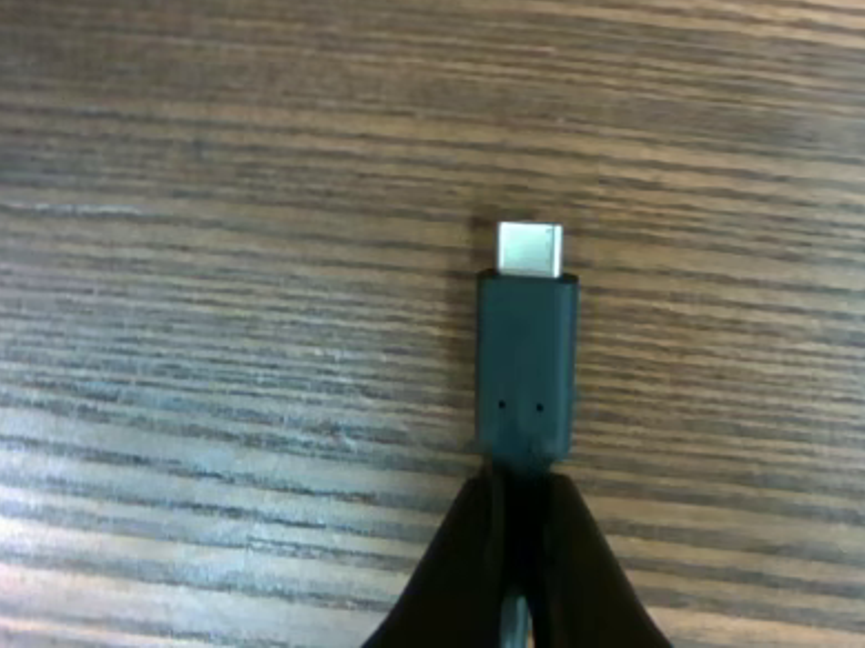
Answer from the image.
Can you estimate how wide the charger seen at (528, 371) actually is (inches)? 0.5 in
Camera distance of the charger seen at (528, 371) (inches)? 3.5 in
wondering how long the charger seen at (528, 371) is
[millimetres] 31 mm
